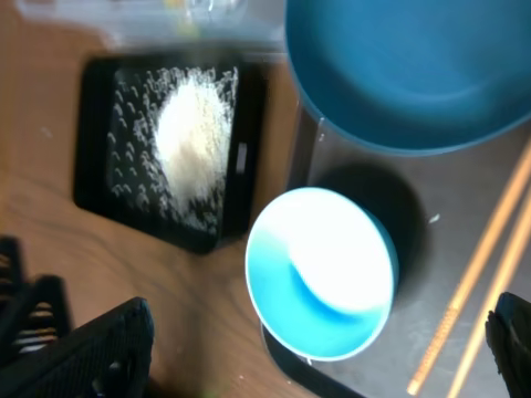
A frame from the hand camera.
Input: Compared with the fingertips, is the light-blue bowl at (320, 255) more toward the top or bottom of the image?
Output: Top.
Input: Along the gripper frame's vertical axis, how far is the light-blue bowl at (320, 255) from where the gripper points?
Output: 10cm down.
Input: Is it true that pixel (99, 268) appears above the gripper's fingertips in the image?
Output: Yes.
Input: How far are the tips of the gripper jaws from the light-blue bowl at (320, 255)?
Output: 20cm.
